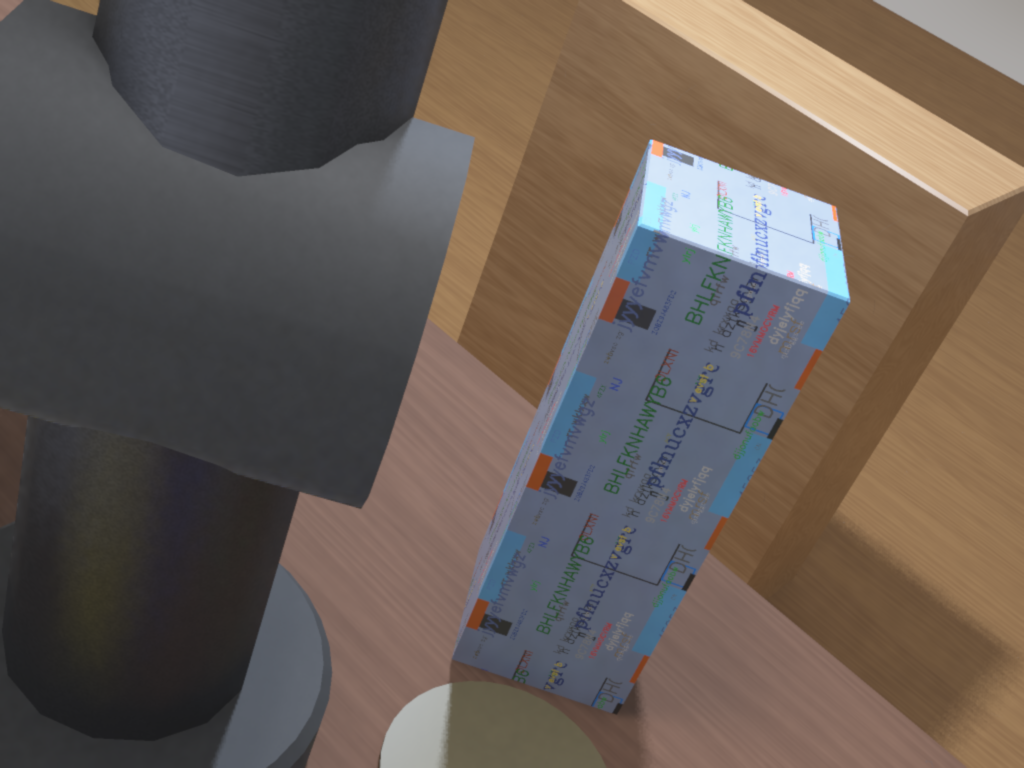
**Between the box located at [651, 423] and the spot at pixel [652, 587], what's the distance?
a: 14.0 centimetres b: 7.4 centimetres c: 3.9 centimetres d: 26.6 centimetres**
b: 7.4 centimetres

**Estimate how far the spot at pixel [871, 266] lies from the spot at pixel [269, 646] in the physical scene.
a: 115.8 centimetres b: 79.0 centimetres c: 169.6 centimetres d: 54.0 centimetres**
a: 115.8 centimetres

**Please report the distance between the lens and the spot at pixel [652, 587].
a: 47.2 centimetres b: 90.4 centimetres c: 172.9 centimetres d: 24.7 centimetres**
a: 47.2 centimetres

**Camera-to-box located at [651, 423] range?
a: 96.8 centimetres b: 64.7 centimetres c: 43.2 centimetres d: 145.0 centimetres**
c: 43.2 centimetres

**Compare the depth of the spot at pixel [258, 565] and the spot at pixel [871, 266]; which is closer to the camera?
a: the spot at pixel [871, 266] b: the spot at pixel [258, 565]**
b: the spot at pixel [258, 565]

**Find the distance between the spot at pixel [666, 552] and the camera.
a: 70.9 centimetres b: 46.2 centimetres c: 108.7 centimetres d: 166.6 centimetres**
b: 46.2 centimetres

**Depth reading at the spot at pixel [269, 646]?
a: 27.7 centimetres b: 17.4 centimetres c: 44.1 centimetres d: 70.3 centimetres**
c: 44.1 centimetres

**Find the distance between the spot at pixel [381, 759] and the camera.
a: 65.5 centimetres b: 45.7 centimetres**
b: 45.7 centimetres

